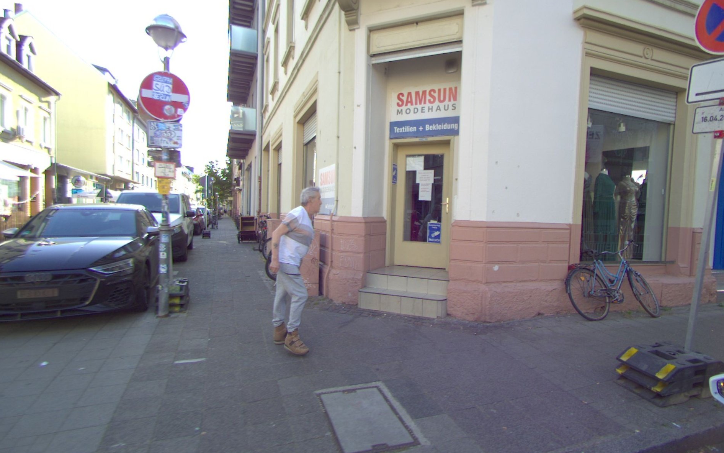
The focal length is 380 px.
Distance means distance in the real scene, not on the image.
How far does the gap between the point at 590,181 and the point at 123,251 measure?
24.0 ft

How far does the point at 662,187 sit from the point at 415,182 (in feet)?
14.0

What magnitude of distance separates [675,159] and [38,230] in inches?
361

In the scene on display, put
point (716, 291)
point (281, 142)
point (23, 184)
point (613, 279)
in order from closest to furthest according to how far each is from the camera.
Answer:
point (613, 279)
point (716, 291)
point (281, 142)
point (23, 184)

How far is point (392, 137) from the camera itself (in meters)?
6.23

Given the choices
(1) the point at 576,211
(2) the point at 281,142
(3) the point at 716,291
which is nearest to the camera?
(1) the point at 576,211

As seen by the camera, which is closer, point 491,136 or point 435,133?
point 491,136

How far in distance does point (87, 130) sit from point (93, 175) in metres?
6.39

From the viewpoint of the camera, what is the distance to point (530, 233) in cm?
510

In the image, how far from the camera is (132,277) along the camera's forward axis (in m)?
4.64

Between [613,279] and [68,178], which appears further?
[68,178]

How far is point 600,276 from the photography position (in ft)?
17.7

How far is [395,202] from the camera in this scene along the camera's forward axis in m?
6.49

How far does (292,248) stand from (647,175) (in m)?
6.57

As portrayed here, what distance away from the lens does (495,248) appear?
16.1ft

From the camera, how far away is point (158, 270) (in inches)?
193

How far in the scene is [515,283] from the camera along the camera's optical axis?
499 cm

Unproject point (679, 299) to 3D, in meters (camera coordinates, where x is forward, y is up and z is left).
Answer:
(6.22, -1.15, -5.25)

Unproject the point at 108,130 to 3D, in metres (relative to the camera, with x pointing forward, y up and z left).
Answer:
(37.04, 9.01, 24.75)

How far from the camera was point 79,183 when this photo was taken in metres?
27.1

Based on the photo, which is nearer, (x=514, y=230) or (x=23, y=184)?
(x=514, y=230)

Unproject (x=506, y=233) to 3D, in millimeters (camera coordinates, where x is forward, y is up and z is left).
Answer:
(4956, -84, -1902)

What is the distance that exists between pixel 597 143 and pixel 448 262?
190 inches
